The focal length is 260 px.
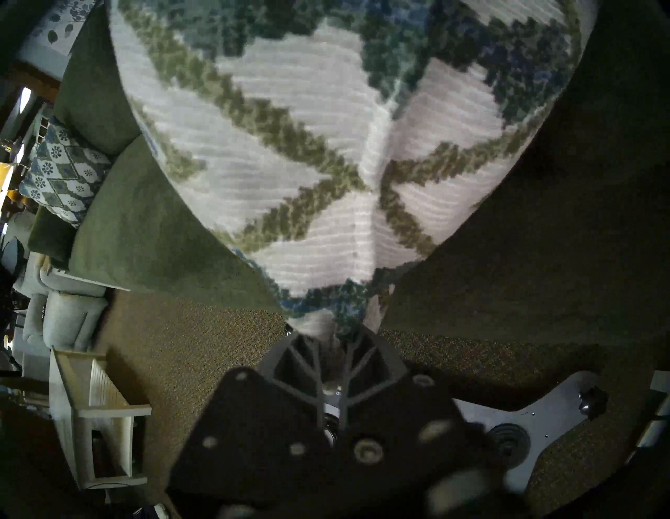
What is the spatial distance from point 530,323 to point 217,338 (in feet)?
3.751

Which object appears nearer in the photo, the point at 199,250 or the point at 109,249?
the point at 199,250

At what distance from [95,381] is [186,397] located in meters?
1.141

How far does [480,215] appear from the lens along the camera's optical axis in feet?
0.586

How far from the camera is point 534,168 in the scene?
158 millimetres

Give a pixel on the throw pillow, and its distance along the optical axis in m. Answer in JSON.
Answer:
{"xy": [326, 145], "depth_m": 0.056}

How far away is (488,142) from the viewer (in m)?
0.064

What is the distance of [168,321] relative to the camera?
130.4 cm

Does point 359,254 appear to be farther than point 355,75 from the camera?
Yes

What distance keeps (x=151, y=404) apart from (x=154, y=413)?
2.36 inches

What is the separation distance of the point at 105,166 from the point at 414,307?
1.396 metres

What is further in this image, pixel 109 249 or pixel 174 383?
pixel 174 383

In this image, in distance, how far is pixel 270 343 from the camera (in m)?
0.925

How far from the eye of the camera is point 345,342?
0.098 metres

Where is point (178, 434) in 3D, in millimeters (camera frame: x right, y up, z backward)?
(-736, -854, -1066)

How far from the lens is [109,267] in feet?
2.063

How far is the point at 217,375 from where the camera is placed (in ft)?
3.347

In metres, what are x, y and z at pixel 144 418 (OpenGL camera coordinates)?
(-1.069, -0.924, -1.233)
